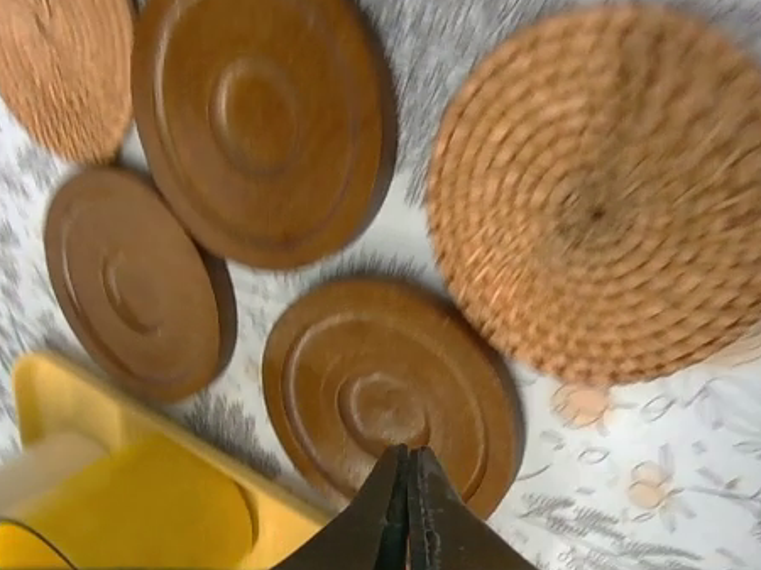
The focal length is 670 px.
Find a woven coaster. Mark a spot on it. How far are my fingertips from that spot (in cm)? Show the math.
Where the fingertips would meet: pixel (410, 454), depth: about 14.9 cm
Woven coaster: pixel (616, 203), depth: about 18.4 cm
Ahead = object depth - fingertip depth = 18.4 - 14.9 = 3.5 cm
Right of the fingertips: about 5.7 cm
Down from the fingertips: about -6.5 cm
Total distance = sqrt(ahead^2 + right^2 + down^2) = sqrt(3.5^2 + 5.7^2 + (-6.5)^2) = 9.3 cm
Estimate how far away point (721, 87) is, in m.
0.161
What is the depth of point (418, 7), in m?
0.193
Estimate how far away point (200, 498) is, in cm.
30.1
